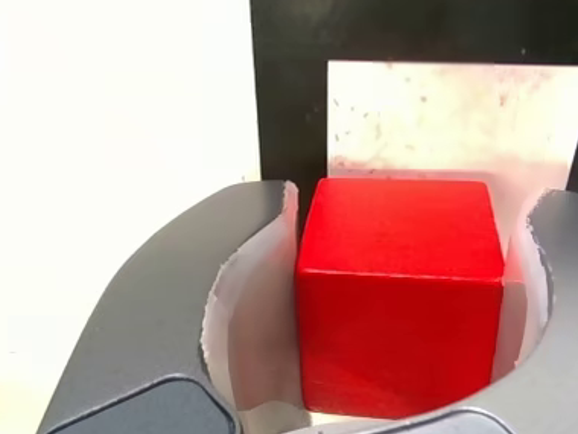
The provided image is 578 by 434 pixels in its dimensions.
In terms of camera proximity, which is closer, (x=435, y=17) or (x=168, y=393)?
(x=168, y=393)

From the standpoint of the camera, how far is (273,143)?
0.520 feet

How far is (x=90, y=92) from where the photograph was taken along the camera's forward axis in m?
0.158

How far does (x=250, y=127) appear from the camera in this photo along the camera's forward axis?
6.18 inches

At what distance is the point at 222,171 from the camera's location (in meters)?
0.165

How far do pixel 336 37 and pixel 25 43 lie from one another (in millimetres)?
80

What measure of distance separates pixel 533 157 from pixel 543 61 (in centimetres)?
2.4

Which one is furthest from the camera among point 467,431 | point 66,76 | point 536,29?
point 66,76

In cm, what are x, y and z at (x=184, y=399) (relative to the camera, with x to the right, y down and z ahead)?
(-1.3, 2.2, 7.1)

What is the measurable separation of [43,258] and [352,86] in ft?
0.376

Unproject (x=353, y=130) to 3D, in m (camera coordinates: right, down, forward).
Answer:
(0.017, -0.022, 0.153)

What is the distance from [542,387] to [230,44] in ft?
0.362

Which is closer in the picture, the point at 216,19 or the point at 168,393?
the point at 168,393

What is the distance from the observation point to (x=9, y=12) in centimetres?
15.0

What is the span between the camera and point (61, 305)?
20.3cm

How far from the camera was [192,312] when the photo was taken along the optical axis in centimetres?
8.3

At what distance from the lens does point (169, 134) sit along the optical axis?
0.161m
